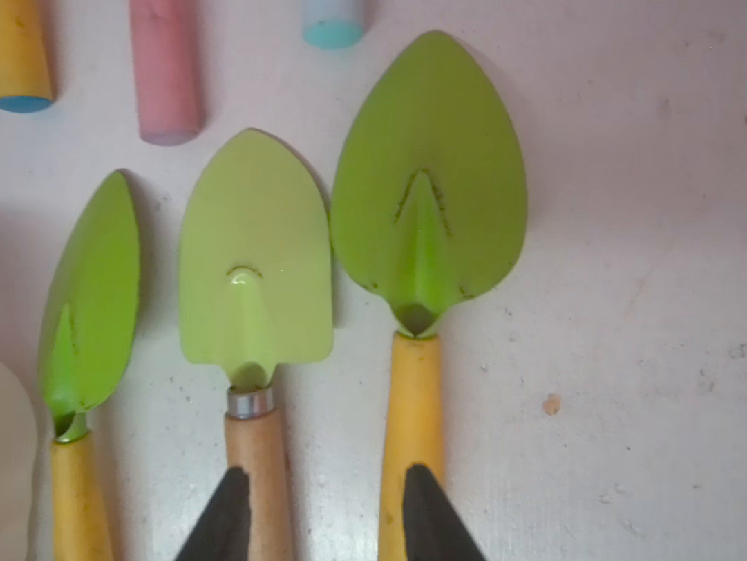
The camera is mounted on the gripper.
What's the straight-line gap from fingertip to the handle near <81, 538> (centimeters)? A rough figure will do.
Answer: About 17 cm.
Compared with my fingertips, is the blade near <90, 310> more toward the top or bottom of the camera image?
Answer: Top.
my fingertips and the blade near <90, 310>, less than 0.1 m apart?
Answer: No.
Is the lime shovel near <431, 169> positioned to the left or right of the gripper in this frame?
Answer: Right.
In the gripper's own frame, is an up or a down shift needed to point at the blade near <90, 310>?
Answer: Down.
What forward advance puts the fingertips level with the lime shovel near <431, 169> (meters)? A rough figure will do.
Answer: About 0.10 m.
